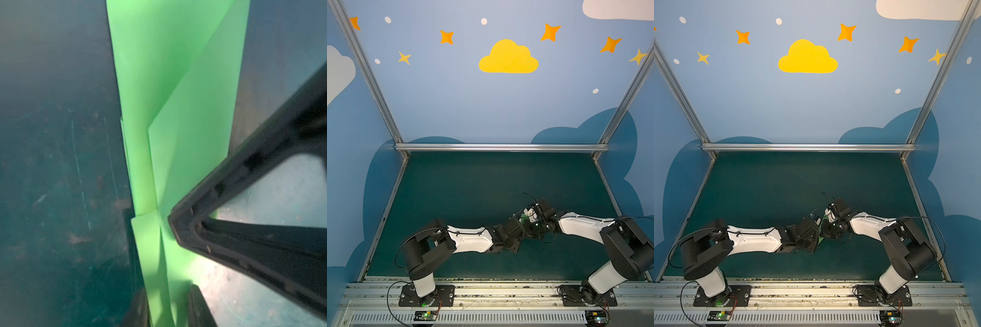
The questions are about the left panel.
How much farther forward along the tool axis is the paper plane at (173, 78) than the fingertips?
around 5.4 centimetres

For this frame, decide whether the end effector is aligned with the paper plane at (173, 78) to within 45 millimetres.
nope

